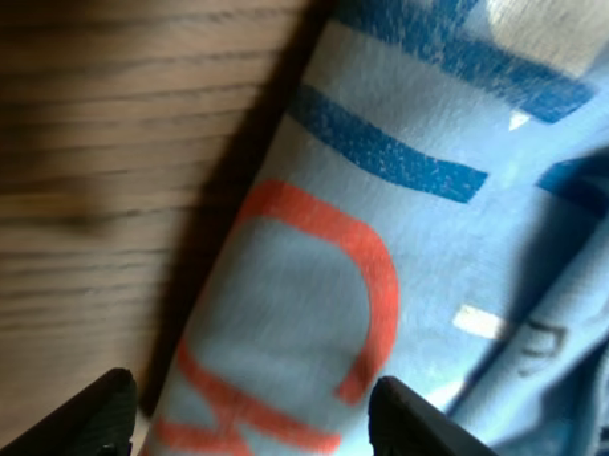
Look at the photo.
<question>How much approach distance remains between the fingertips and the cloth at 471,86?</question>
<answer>Close to 2.0 centimetres.</answer>
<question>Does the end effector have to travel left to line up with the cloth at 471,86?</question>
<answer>no</answer>
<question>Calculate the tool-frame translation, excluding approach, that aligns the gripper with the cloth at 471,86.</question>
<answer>Go 4.4 centimetres right and 6.2 centimetres up.</answer>
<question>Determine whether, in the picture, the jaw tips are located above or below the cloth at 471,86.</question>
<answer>The jaw tips appear below the cloth at 471,86 in the picture.</answer>
